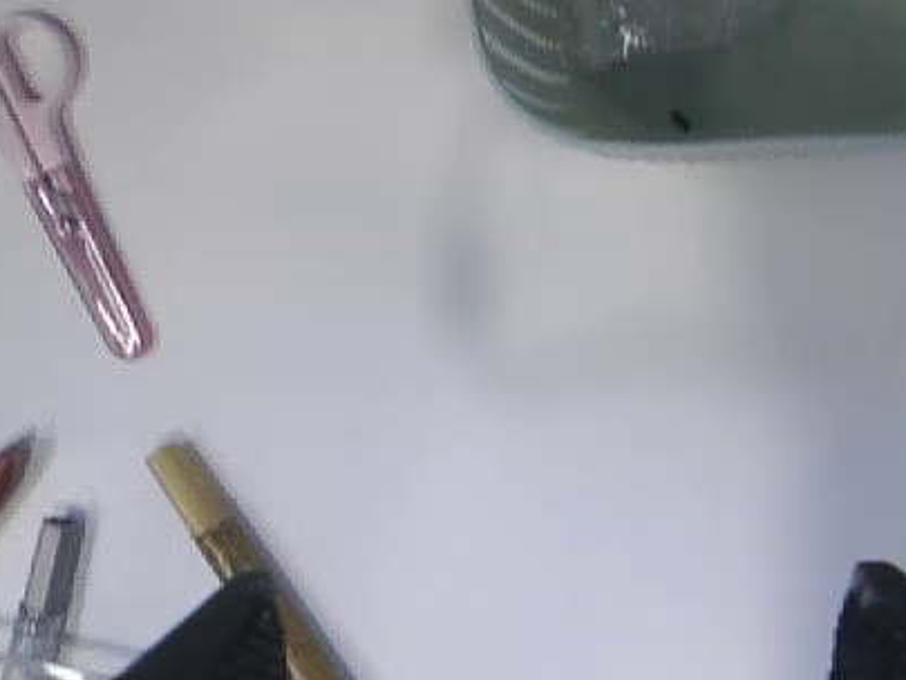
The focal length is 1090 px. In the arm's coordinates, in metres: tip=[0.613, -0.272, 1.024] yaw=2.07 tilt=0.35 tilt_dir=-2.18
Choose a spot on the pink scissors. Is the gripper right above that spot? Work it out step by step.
Pink scissors: pixel (30, 133)
Where the gripper would land: (655, 368)
Offset right in the image: about -0.209 m
Offset up in the image: about 0.075 m
Image right, in the arm's axes = (cos(yaw), sin(yaw)) = (cos(2.07), sin(2.07)) = (-0.479, 0.878)
Image up, in the arm's axes = (-sin(yaw), cos(yaw)) = (-0.878, -0.479)
Move = offset right * image right + offset up * image up = -0.209 * (-0.479, 0.878) + 0.075 * (-0.878, -0.479) = (0.034, -0.219) m
New position = tip + move = (0.613, -0.272) + (0.034, -0.219) = (0.647, -0.491) m
Distance to move = sqrt(0.034^2 + (-0.219)^2) = 0.222 m
Lined up (within 0.02 m)? 0.222 >= 0.02, so no
